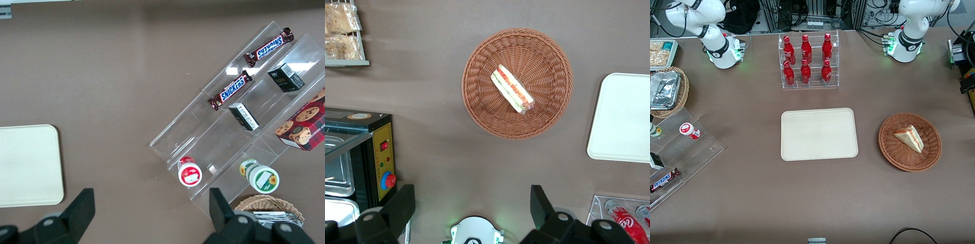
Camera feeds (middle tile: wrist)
[request] I'm about to grab the sandwich at pixel (511, 89). How wide is it, in millimetres? Roughly is fine. Tell me briefly.
[reply] A grasp on the sandwich at pixel (511, 89) requires a jaw opening of about 51 millimeters.
[request] How wide does the basket at pixel (477, 101) measure, in millimetres? Roughly is fine. Tell me briefly.
[reply] For the basket at pixel (477, 101), the width is 292 millimeters.
[request] depth of the basket at pixel (477, 101)
Answer in millimetres. Roughly is fine. Tell me briefly.
[reply] From the viewpoint of this photo, the basket at pixel (477, 101) is 579 millimeters away.
